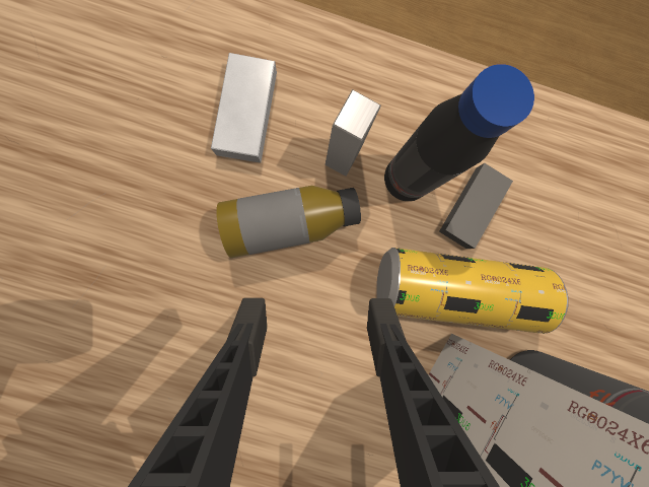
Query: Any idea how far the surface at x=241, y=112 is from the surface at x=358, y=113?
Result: About 111 millimetres.
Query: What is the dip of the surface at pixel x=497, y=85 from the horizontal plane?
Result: About 0 deg.
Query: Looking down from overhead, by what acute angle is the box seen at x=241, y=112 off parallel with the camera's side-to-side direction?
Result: About 81 deg.
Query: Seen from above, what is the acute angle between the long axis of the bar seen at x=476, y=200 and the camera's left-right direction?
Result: About 58 deg.
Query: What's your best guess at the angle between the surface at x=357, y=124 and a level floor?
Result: About 0 deg.
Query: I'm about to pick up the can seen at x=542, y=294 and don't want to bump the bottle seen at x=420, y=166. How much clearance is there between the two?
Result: About 45 millimetres.
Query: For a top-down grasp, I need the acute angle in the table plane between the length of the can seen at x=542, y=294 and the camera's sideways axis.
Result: About 7 deg.
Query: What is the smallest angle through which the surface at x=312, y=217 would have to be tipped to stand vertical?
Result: About 74 deg.
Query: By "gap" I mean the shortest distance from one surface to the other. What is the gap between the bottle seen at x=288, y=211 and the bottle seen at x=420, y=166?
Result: About 35 millimetres.
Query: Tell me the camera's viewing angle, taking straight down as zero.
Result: About 5 deg.
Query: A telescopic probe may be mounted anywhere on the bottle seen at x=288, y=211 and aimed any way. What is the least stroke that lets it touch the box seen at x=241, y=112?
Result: About 34 millimetres.
